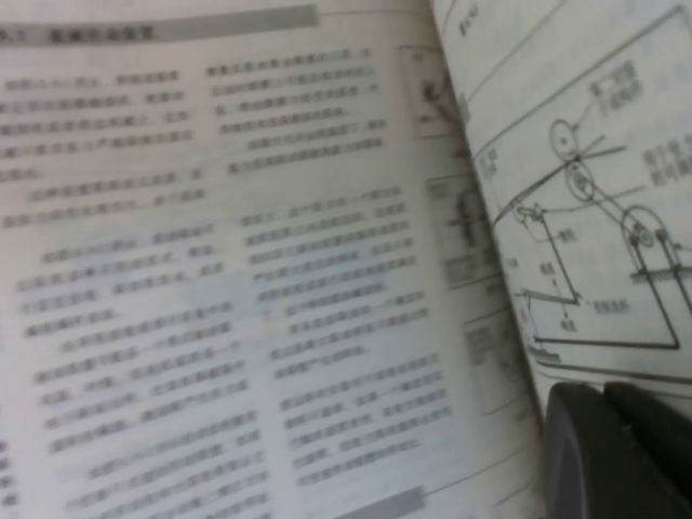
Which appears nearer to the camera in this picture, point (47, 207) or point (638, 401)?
point (638, 401)

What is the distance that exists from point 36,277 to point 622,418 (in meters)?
0.121

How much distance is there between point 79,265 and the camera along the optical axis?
146 millimetres

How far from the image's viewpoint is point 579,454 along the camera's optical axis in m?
0.088

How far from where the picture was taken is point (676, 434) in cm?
9.1

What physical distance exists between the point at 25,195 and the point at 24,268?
0.016 metres

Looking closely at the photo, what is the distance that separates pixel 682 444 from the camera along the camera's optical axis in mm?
88

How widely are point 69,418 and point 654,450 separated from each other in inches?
4.36

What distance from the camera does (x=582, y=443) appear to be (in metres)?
0.089

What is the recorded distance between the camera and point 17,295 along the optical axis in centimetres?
14.5

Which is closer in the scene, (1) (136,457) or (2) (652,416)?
(2) (652,416)

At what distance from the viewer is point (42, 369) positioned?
0.141m

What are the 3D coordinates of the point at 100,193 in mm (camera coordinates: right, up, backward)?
(-55, 17, -149)

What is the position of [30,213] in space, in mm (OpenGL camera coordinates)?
(-69, 12, -146)

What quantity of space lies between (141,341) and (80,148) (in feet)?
0.151

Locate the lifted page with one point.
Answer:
(584, 216)

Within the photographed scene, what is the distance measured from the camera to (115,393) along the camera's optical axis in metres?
0.141
